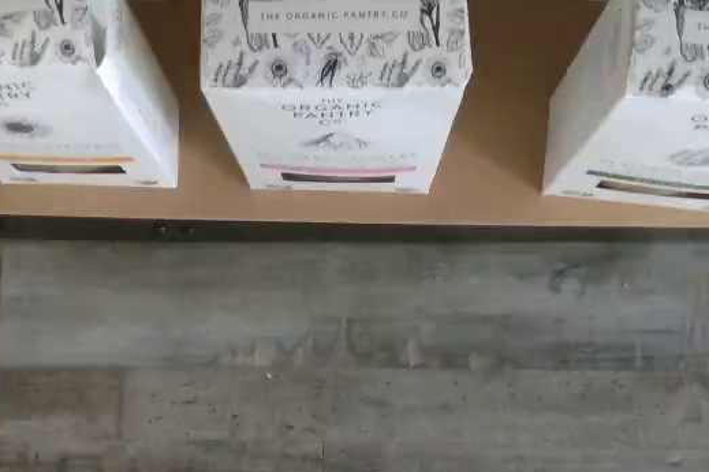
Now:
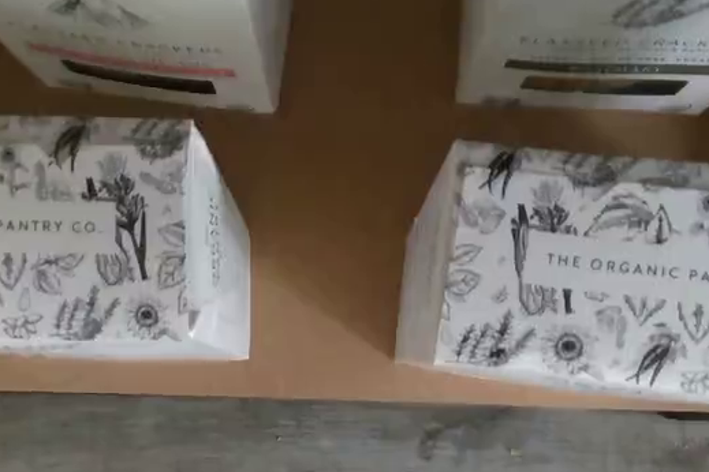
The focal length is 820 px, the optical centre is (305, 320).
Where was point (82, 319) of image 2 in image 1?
[397, 73]
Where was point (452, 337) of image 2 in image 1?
[637, 78]
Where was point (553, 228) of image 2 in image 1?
[701, 8]
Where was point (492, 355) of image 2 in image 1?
[663, 88]
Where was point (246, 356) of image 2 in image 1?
[427, 192]
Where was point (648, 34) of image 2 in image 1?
out of view
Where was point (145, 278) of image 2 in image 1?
[438, 45]
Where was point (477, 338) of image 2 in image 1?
[653, 78]
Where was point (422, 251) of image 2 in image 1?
[592, 64]
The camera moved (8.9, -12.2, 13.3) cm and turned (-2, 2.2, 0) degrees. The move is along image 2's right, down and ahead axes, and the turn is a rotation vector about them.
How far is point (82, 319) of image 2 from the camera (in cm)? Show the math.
Match in image 1: (397, 73)
Lens distortion: small
With the camera's turn undone = (397, 73) rotated by (2, -2.2, 0) degrees = (366, 42)
Shift in x = 366 − 82 = 284 px
Pixels from centre = 366 − 305 = 61 px
Depth = (focal length × move right − pixels from centre × move ahead) / shift = (820 × 8.9 − 61 × 13.3) / 284 = (7298 − 811.3) / 284 = 6486.7 / 284 = 22.8 cm
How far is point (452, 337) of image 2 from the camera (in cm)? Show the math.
Match in image 1: (637, 78)
Lens distortion: small
With the camera's turn undone = (637, 78) rotated by (2, -2.2, 0) degrees = (604, 50)
Shift in y = 50 − 337 = -287 px
Pixels from centre = 50 − 320 = -270 px
Depth = (focal length × move down − pixels from centre × move ahead) / shift = (820 × (-12.2) − (-270) × 13.3) / (-287) = (-10004 − (-3591)) / (-287) = -6413 / (-287) = 22.3 cm
